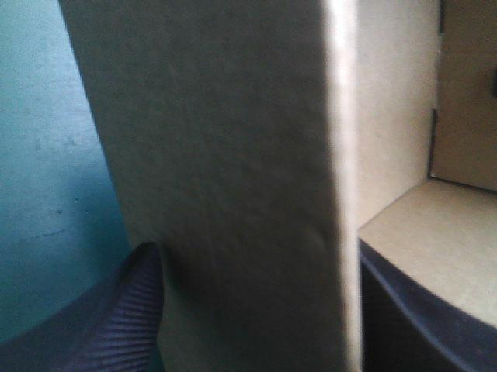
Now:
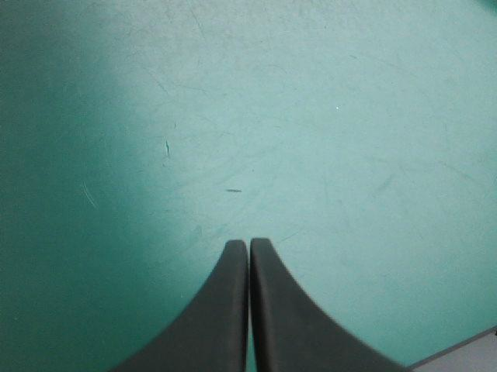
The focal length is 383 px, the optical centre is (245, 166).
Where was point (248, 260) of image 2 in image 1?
on the gripper
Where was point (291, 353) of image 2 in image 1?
on the gripper
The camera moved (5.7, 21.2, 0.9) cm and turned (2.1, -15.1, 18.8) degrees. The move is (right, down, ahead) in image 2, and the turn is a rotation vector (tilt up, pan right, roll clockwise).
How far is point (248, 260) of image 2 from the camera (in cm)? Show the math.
Match in image 1: it moves with the camera, so can't triangulate
Depth by eye ≈ 10.2 cm
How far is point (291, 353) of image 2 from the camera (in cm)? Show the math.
Match in image 1: it moves with the camera, so can't triangulate
Depth by eye ≈ 6.2 cm
